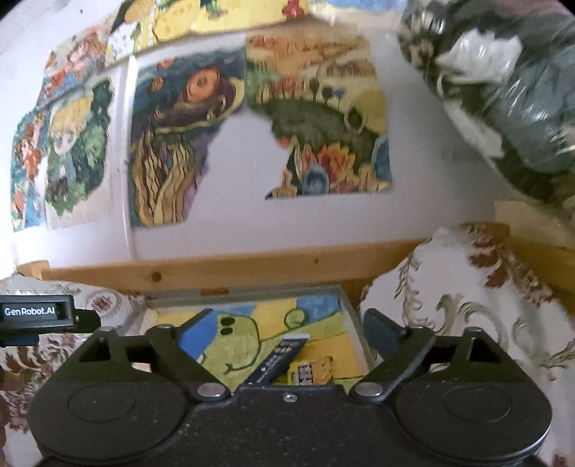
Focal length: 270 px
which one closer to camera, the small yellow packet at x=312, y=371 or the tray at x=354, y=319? the small yellow packet
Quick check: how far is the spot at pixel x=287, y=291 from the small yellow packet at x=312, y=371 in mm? approx. 168 mm
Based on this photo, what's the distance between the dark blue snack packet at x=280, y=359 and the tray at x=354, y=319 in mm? approx. 112 mm
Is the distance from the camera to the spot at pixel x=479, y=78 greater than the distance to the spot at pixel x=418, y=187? no
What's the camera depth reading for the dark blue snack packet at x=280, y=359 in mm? approx. 309 mm
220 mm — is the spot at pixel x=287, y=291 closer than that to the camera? no
